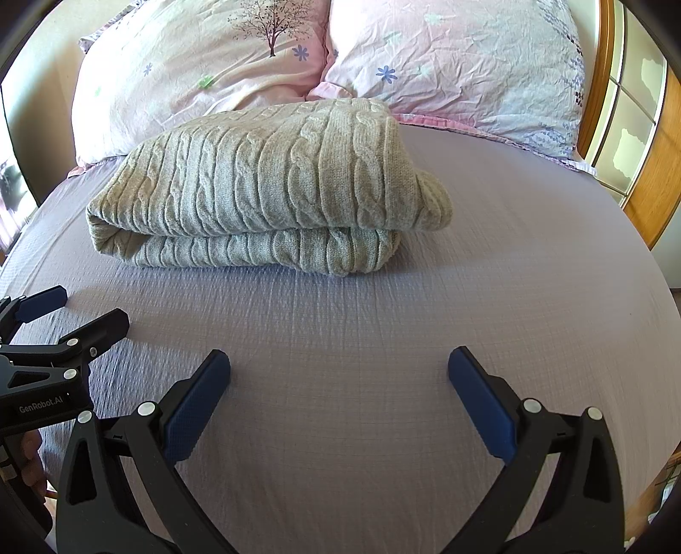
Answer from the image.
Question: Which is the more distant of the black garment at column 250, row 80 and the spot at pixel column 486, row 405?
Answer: No black garment in view, so I can't say.

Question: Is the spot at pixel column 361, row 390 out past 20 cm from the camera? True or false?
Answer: False.

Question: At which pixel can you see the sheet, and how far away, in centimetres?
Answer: column 511, row 264, 18 cm

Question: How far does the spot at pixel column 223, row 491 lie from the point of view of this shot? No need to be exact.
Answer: 8 cm.

